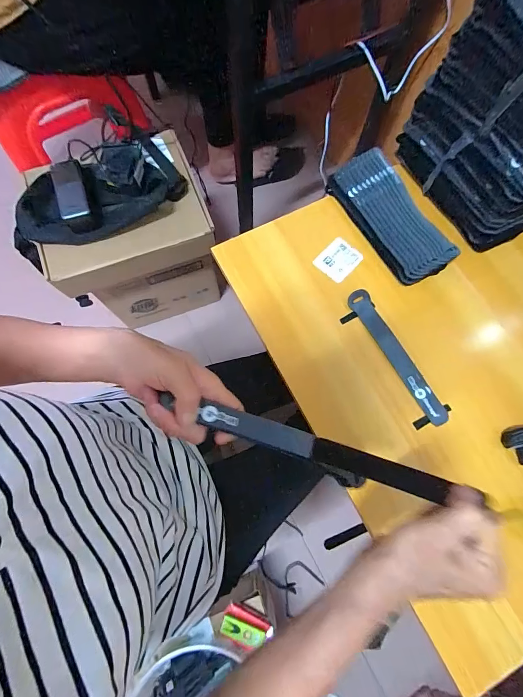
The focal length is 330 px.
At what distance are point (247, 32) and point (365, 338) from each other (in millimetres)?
686

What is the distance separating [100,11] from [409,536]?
0.90 metres

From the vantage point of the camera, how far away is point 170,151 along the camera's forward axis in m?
0.72

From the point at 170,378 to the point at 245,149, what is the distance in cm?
98.2

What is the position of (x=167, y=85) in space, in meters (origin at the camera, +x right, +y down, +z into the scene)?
(-0.217, -0.606, 0.758)

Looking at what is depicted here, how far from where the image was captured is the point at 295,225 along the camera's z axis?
48.1 cm

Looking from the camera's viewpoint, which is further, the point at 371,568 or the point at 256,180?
the point at 256,180

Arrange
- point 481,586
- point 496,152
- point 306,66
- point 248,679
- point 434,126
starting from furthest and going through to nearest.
1. point 306,66
2. point 434,126
3. point 496,152
4. point 248,679
5. point 481,586

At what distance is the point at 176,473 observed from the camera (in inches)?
15.57

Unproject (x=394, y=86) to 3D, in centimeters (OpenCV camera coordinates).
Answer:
(27.8, -54.9, 69.1)

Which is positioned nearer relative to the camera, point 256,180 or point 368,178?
point 368,178

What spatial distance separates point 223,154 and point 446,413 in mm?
973

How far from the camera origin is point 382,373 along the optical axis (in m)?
0.43

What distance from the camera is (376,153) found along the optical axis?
0.48 m

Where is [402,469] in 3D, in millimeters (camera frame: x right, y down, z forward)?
(110, 95, 257)

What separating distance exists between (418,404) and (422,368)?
0.164ft

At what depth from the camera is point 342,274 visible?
47.4cm

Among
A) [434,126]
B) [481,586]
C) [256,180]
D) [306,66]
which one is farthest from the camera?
[256,180]

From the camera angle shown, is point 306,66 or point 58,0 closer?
point 58,0

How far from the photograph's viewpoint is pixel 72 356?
308mm

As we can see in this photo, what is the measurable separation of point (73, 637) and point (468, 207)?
1.928ft

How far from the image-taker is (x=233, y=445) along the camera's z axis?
55.4 centimetres

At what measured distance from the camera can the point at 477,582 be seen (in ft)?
0.71
